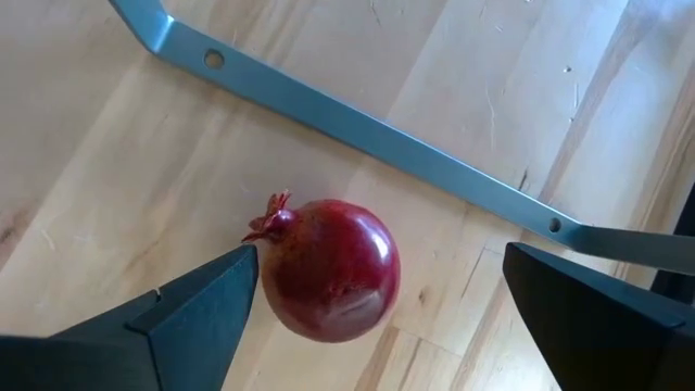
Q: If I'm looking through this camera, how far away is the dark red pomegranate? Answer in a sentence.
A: The distance between the camera and the dark red pomegranate comes out to 10.3 centimetres.
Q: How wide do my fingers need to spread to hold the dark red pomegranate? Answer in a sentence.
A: The physical width of the dark red pomegranate comes out to 4.4 centimetres.
